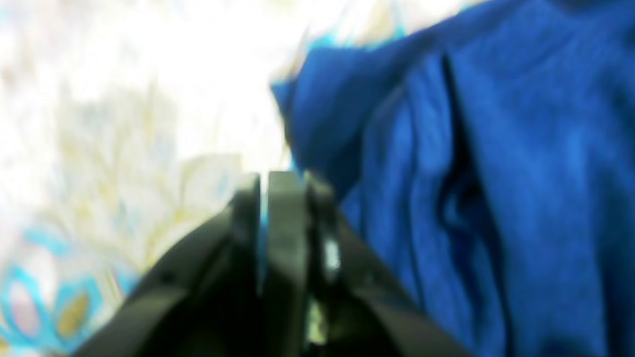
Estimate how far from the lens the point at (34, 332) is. 160 millimeters, roughly.
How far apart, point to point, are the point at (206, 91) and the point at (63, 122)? 53 millimeters
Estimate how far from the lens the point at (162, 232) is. Somewhere near 175 millimeters.
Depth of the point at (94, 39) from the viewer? It's 181 millimeters away.
